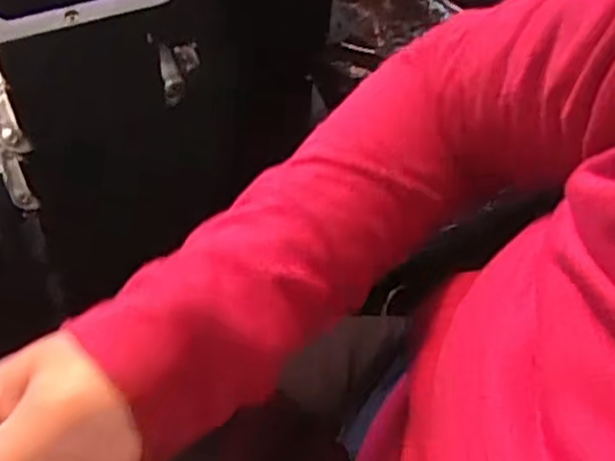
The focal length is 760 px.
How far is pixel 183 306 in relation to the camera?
0.959 feet

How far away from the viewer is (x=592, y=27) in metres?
0.273

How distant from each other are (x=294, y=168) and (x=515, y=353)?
0.132 meters

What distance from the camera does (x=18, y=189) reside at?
2.121 ft

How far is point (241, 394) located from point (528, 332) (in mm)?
121

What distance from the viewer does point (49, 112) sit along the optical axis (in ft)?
2.208

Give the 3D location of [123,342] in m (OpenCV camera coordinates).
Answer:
(-0.070, 0.042, 0.284)

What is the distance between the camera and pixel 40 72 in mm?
625

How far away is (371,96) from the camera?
0.388 m

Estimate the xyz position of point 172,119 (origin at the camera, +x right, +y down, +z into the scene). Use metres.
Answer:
(-0.127, -0.105, 0.696)

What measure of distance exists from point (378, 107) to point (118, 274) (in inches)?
22.70

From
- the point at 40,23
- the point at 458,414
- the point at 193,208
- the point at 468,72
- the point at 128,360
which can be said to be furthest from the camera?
the point at 193,208

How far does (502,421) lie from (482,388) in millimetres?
23

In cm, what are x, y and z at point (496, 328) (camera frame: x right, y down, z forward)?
(7.2, 3.7, 30.1)

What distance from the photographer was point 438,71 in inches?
14.96

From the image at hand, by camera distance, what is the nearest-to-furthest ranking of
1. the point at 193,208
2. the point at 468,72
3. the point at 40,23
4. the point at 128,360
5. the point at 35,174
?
1. the point at 128,360
2. the point at 468,72
3. the point at 40,23
4. the point at 35,174
5. the point at 193,208

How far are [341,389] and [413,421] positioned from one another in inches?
2.44

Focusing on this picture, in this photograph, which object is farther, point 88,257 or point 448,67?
point 88,257

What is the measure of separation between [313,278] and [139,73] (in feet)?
1.162

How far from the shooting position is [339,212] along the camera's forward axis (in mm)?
350

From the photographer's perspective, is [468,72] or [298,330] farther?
[468,72]

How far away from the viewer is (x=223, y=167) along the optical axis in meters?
0.786

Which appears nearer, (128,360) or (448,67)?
(128,360)
